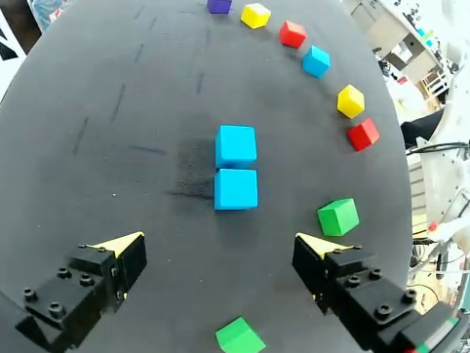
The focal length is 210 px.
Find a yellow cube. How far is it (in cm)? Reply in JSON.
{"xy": [255, 16], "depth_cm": 24.5}
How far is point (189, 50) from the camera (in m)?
0.232
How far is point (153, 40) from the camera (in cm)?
22.8
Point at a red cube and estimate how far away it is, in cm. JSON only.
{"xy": [293, 34], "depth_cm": 24.6}
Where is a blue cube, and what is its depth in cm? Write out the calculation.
Location: (234, 185)
Endpoints: (235, 170), (235, 209)
Span in the image = 209 - 170 = 39 px
True span ≈ 3.1 cm
Distance from the camera = focal length × true span / span in the image = 210 × 3.1 / 39 = 16.7 cm
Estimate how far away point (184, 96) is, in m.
0.210
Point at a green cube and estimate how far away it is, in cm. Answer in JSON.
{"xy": [338, 215], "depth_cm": 16.9}
